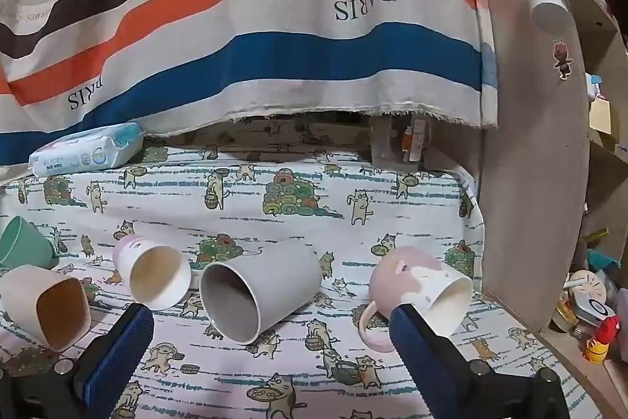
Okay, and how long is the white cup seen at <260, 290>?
13 centimeters end to end.
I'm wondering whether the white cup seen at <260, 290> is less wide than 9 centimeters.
Yes.
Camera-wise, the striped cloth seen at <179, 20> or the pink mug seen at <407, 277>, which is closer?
The pink mug.
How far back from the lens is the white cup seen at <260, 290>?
Its depth is about 24 centimeters.
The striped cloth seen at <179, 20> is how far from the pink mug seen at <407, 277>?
I get 46 centimeters.
